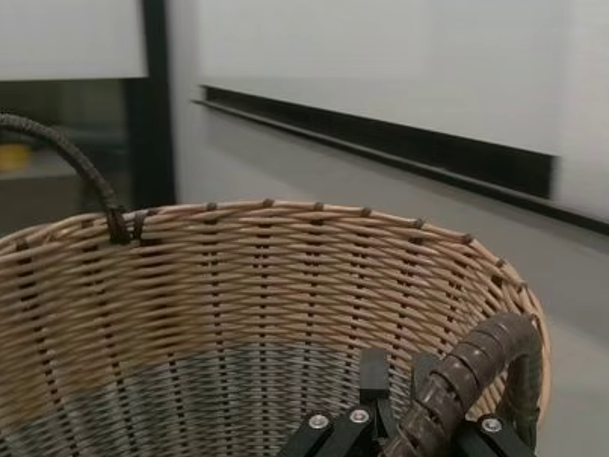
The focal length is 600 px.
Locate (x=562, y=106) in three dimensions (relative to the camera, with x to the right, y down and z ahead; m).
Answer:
(0.216, -0.102, 0.477)

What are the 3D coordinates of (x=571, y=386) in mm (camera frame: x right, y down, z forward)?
(252, 149, 544)

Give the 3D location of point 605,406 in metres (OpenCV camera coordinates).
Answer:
(0.276, 0.164, 0.528)

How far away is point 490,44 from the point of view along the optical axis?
0.503 m

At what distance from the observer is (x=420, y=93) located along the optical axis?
22.79 inches

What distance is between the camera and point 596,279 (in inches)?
20.00

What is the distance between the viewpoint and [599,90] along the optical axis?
456mm

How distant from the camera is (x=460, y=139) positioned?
0.554m

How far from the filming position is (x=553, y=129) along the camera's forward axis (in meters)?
0.487

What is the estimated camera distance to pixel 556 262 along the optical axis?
52.7cm

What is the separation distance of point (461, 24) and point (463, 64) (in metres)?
0.034

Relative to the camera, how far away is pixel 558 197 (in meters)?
0.501

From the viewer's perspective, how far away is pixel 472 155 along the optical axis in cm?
55.2
